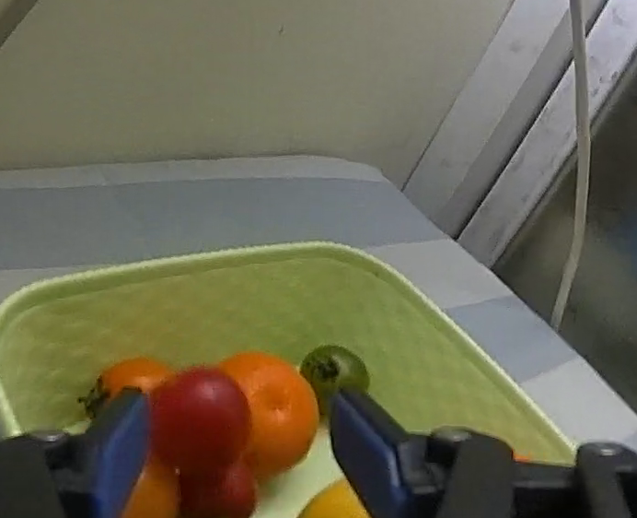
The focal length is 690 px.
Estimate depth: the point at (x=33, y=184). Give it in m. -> Somewhere near 0.308 m.
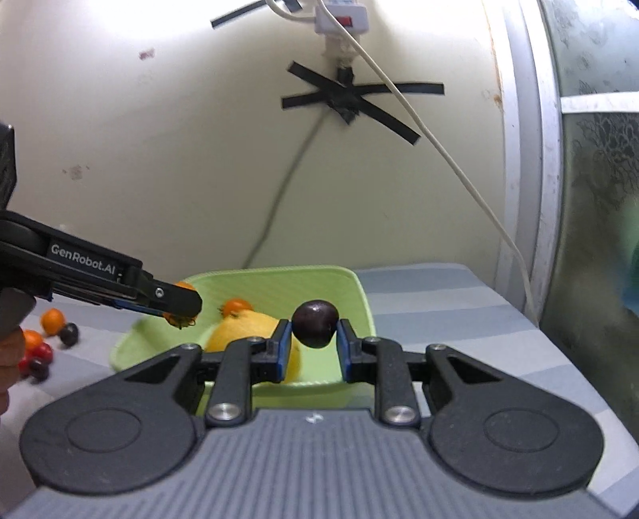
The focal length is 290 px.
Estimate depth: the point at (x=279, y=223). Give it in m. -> Somewhere near 0.426 m.
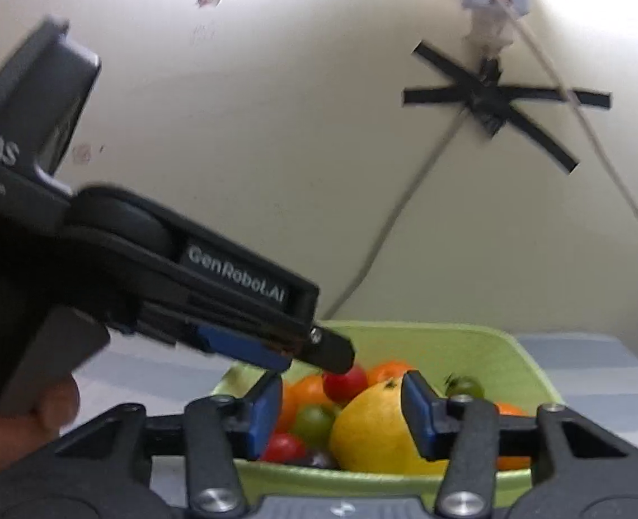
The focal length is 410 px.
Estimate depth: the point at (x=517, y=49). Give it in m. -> Somewhere near 0.362 m.
